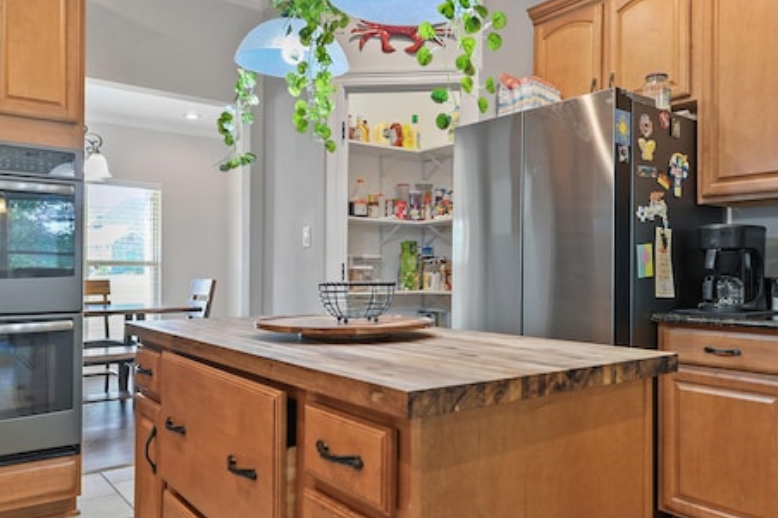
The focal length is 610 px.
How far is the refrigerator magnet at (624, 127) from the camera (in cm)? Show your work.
Opposite edges: (623, 110), (622, 144)
Actual size ~ 13.7 cm
Size in pixels = sqrt((623 - 622)**2 + (144 - 110)**2) = 34 px
Distance = focal length * actual size / size in pixels = 610 * 13.7 / 34 = 245.8 cm
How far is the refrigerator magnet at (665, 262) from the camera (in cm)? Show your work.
Opposite edges: (663, 226), (665, 299)
Actual size ~ 30.4 cm
Size in pixels = sqrt((665 - 663)**2 + (299 - 226)**2) = 73 px
Distance = focal length * actual size / size in pixels = 610 * 30.4 / 73 = 254.0 cm
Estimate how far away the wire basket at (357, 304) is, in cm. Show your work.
Opposite edges: (319, 296), (394, 296)
Actual size ~ 19.3 cm
Size in pixels = 394 - 319 = 75 px
Distance = focal length * actual size / size in pixels = 610 * 19.3 / 75 = 157.0 cm
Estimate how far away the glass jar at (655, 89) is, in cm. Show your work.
Opposite edges: (659, 72), (659, 109)
Actual size ~ 16.4 cm
Size in pixels = 109 - 72 = 37 px
Distance = focal length * actual size / size in pixels = 610 * 16.4 / 37 = 270.4 cm
